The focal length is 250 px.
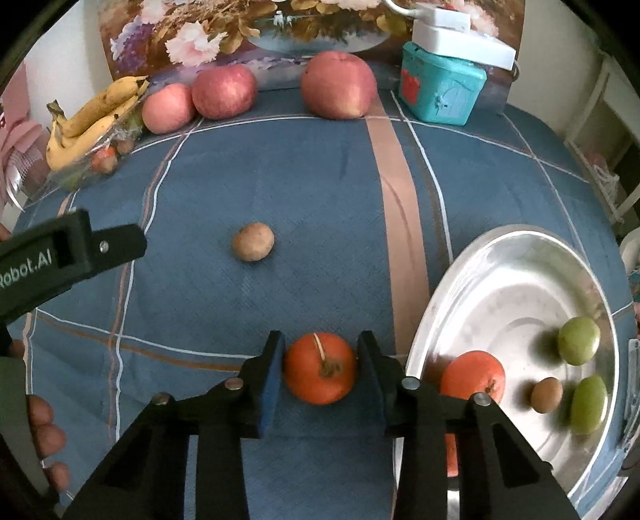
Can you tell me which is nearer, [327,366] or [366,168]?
[327,366]

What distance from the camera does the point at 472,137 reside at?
0.200m

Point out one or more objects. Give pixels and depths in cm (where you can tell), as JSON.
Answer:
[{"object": "orange fruit", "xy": [320, 370], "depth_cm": 10.1}, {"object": "teal box", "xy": [440, 94], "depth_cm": 17.3}, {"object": "small brown fruit", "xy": [546, 395]}, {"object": "worktop", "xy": [300, 192], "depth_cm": 16.7}, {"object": "steel plate", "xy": [500, 288], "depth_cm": 13.6}]

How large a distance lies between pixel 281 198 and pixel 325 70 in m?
0.130

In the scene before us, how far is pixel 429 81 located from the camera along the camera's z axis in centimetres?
16.5

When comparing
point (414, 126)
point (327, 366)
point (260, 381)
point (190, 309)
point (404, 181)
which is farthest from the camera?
point (414, 126)

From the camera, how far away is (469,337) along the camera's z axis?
4.98 inches

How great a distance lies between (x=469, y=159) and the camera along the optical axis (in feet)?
0.596

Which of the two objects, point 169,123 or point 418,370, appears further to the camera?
point 169,123

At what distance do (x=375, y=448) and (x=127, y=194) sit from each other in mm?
296

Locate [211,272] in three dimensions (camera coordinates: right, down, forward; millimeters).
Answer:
(-69, -1, 148)

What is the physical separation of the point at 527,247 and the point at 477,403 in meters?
0.128

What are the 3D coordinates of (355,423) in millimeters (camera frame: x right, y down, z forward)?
(19, 80, 113)

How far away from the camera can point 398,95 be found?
0.238 metres

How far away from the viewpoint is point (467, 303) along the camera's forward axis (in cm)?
12.9

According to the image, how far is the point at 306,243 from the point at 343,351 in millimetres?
73

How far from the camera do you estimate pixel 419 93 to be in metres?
0.187

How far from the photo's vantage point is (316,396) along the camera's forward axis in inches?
3.98
